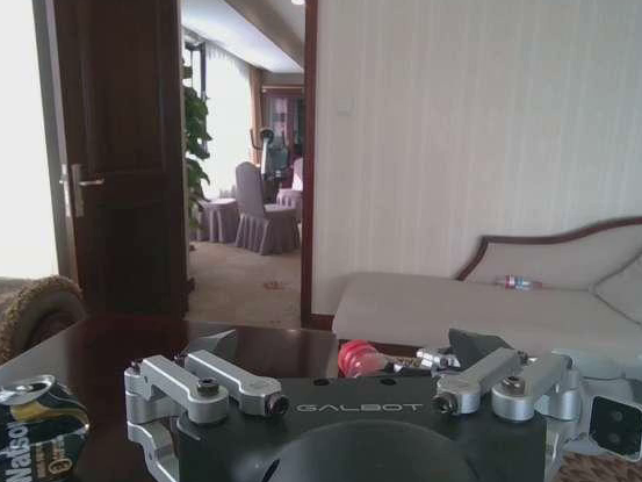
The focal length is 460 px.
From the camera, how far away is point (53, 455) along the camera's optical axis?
1.420ft

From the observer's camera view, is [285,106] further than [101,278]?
Yes

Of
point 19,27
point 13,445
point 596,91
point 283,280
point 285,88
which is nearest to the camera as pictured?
point 13,445

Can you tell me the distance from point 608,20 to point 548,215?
1.006 meters

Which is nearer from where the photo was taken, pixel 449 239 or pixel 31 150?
pixel 31 150

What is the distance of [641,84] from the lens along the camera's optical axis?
7.423 feet

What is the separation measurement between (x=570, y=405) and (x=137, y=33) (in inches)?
100.78

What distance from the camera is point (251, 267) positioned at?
13.233 ft

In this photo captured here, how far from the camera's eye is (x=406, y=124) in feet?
8.266

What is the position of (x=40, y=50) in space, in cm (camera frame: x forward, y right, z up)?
(193.6, -120.5, 81.7)

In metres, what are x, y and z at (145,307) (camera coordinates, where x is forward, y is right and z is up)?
(2.560, -0.978, -0.370)

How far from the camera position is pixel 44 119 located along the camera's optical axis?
2.000 meters

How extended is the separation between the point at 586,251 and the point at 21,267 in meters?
2.888

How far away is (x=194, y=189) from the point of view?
3947mm

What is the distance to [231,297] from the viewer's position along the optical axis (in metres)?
3.303

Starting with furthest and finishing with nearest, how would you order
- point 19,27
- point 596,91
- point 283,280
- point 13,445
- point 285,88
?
point 285,88 > point 283,280 > point 596,91 > point 19,27 > point 13,445

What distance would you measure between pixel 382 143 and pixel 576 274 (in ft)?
4.199

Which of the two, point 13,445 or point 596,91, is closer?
point 13,445

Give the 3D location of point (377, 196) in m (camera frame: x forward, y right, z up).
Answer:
(2.628, 0.328, 0.253)

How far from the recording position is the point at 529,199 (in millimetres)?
2472

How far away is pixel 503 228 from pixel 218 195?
11.528 ft

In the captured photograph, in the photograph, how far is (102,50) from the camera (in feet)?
6.974

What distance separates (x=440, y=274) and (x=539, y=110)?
3.363ft
